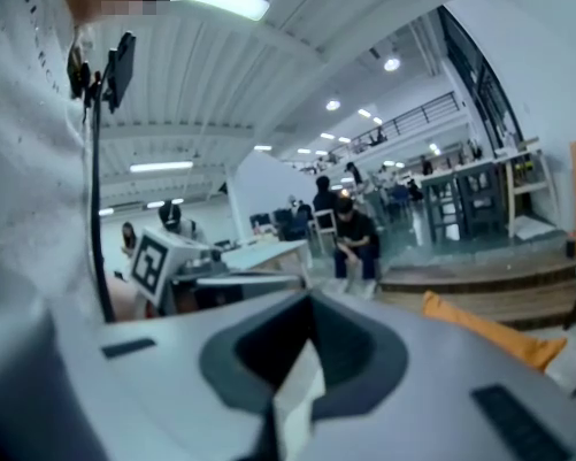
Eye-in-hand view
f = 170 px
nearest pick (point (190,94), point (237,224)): Point (190,94)
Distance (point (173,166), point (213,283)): 367 cm
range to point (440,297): 103 cm
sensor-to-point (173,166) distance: 288 cm
